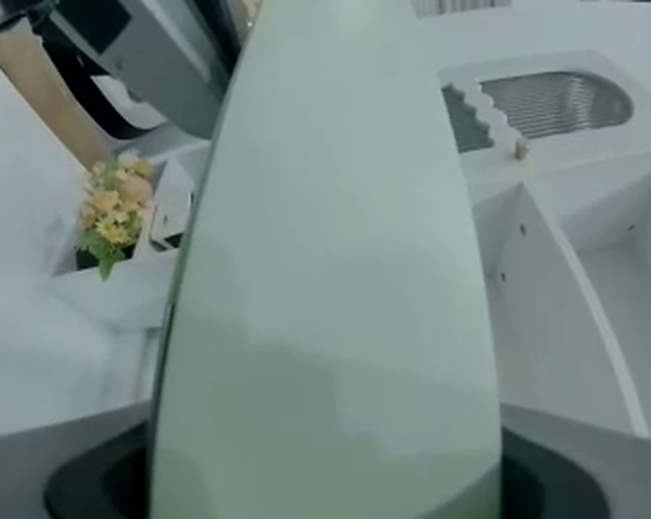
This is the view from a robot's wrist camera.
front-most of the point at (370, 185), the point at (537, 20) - The point at (370, 185)
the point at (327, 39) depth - 0.10 metres
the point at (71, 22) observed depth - 0.06 metres
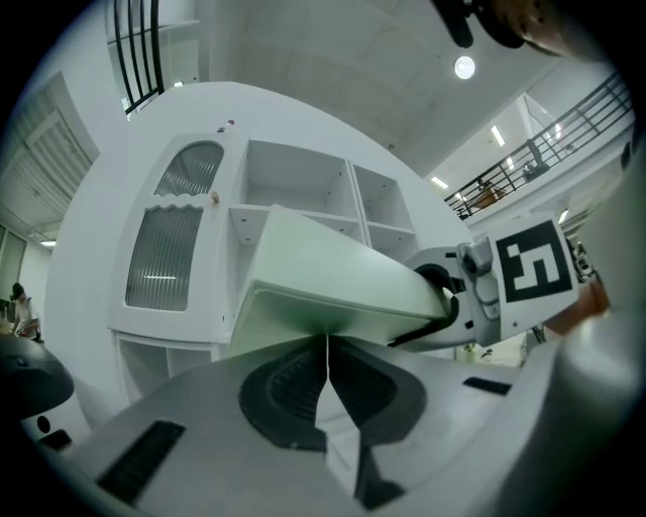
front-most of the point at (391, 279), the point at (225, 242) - The point at (391, 279)
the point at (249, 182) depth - 0.62 metres
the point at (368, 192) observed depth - 0.75 metres
